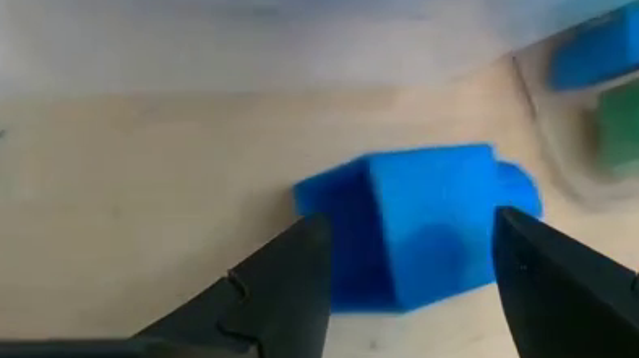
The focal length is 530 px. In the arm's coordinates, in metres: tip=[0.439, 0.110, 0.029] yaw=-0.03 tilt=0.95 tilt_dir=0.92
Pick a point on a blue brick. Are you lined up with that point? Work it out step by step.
Blue brick: at (409, 230)
Where the gripper would land, going straight down: (409, 225)
Offset right in the image ≈ -0.008 m
Offset up in the image ≈ -0.003 m
Image right, in the arm's axes = (cos(yaw), sin(yaw)) = (cos(-0.03), sin(-0.03)) = (1.000, -0.030)
Image up, in the arm's axes = (-sin(yaw), cos(yaw)) = (0.030, 1.000)
Move = offset right × image right + offset up × image up = -0.008 × (1.000, -0.030) + (-0.003) × (0.030, 1.000) = (-0.008, -0.003) m
New position = tip + move = (0.439, 0.110) + (-0.008, -0.003) = (0.431, 0.107) m
Length of the move = √((-0.008)² + (-0.003)²) = 0.009 m
Lined up (within 0.02 m)? 0.009 < 0.02, so yes
